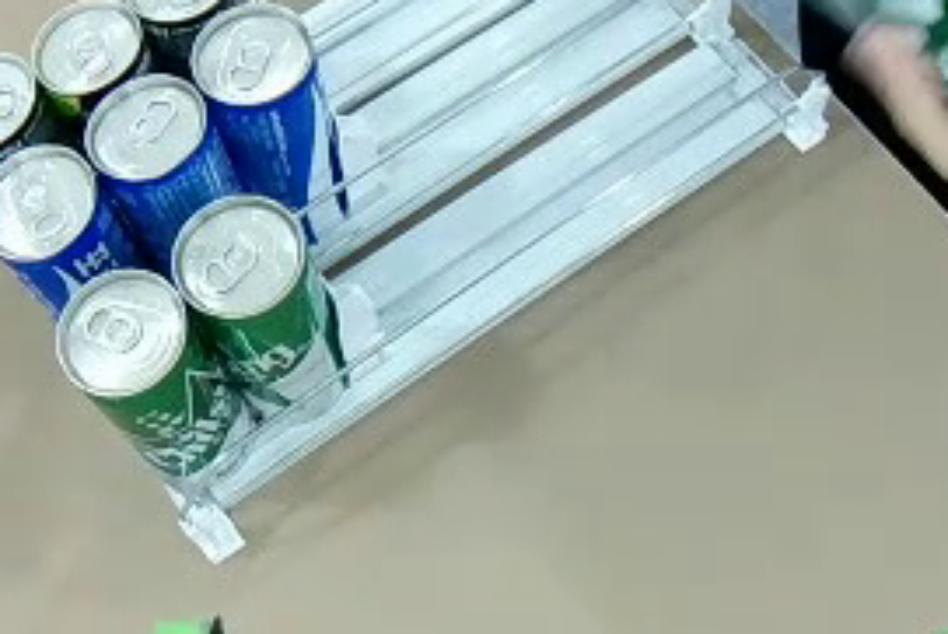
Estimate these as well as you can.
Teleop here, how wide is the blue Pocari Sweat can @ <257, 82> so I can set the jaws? roughly 5 centimeters
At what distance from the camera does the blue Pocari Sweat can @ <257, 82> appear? roughly 50 centimeters
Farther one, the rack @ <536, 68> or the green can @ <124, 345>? the rack
